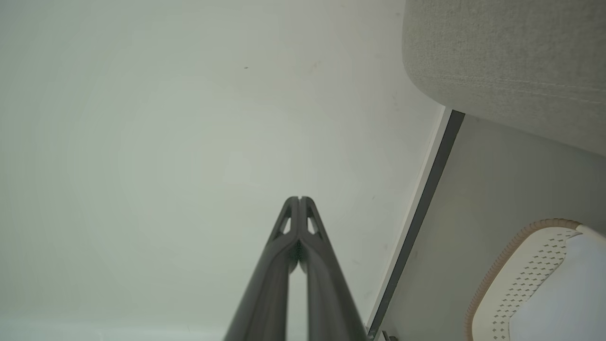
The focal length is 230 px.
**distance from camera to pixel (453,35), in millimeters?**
223 mm.

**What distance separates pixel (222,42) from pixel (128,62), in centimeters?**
Just about 22.8 cm.

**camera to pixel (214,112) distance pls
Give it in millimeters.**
590 mm, roughly.

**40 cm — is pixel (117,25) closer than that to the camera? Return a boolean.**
false

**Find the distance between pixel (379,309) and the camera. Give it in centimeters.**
About 99.6 cm from the camera.

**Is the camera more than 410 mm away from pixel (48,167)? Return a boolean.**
true

